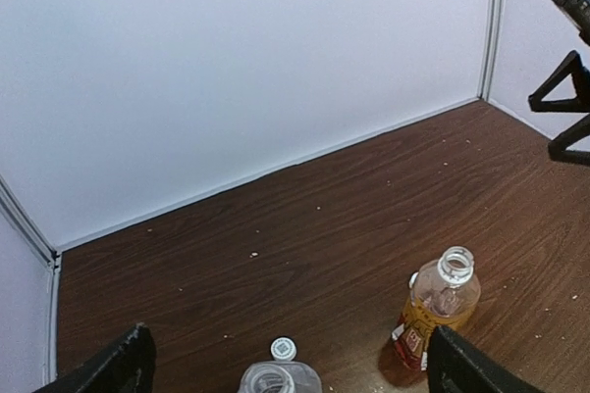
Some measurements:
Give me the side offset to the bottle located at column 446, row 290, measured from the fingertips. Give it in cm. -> right by 13.1
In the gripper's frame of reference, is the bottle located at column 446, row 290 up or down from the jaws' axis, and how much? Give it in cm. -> down by 10.1
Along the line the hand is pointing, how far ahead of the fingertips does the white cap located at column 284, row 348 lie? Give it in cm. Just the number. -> 18.5
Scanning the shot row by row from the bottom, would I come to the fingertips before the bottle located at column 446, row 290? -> yes
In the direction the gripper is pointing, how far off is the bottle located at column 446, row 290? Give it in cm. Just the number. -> 12.2
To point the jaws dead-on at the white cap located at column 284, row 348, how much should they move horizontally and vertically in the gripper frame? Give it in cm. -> left by 0.7, down by 25.3
